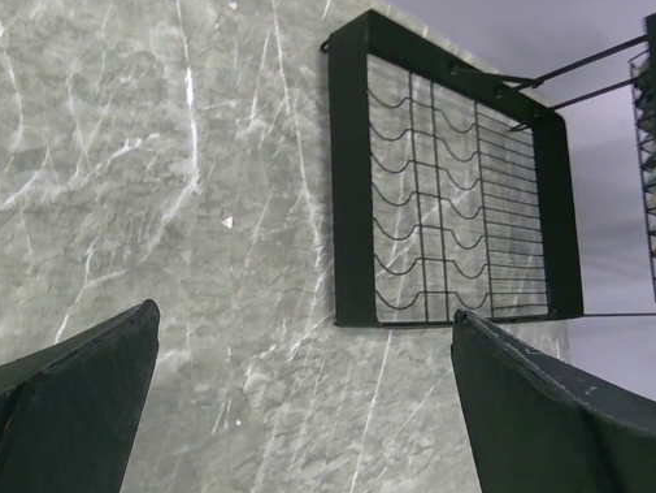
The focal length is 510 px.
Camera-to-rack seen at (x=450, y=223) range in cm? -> 58.7 centimetres
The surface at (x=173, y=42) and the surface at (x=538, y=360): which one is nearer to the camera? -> the surface at (x=538, y=360)
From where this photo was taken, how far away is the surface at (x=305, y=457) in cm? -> 43.3 centimetres
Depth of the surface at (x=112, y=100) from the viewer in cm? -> 36.6 centimetres
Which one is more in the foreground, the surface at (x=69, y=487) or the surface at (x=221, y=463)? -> the surface at (x=69, y=487)
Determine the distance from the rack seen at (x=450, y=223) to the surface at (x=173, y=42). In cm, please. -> 34.7 centimetres
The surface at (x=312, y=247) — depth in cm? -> 47.1 centimetres
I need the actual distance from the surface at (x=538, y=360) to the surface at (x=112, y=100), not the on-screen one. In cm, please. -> 35.4 centimetres
